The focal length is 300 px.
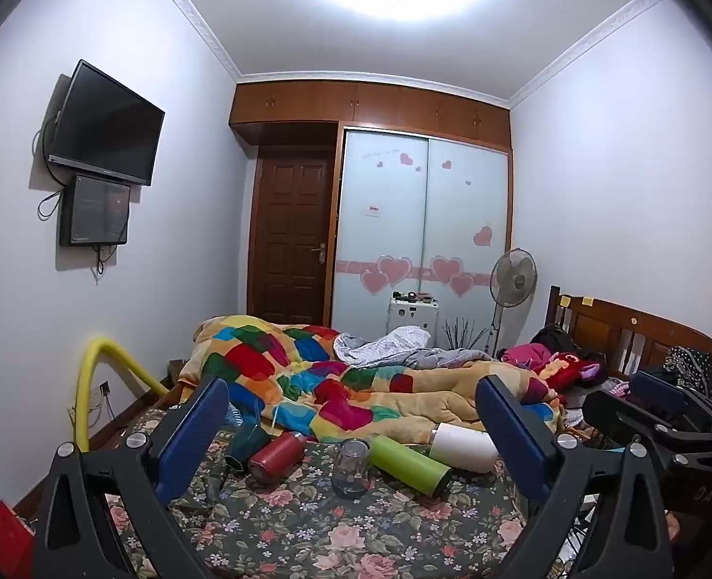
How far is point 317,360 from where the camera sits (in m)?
1.267

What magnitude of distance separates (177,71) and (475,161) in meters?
2.480

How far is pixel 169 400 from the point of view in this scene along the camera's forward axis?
804mm

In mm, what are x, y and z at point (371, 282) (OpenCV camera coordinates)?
(129, -63, 2483)

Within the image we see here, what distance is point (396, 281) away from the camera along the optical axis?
8.123ft

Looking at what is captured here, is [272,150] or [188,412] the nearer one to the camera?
[188,412]

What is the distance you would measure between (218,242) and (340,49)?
6.494 feet

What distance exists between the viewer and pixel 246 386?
0.849 metres

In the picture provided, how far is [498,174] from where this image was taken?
2.341 metres

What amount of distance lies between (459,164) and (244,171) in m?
2.172

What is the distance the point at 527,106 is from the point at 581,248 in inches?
55.68

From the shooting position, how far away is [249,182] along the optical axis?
2.954m

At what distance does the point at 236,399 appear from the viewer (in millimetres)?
809

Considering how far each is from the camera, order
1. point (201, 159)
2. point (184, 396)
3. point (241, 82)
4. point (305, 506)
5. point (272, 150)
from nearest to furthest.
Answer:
point (305, 506)
point (184, 396)
point (201, 159)
point (241, 82)
point (272, 150)

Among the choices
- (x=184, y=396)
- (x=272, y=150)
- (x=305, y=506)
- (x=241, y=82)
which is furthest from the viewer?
(x=272, y=150)

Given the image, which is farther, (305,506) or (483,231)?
(483,231)

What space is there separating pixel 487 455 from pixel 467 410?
409mm

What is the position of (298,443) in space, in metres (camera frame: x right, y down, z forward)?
(-0.111, 0.299, 0.515)

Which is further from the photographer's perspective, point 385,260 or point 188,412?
point 385,260

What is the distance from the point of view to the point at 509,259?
6.266 ft

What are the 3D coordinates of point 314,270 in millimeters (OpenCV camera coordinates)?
(-438, -200, 3082)

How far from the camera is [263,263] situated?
308.4 centimetres

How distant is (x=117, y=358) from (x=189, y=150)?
4.852 feet
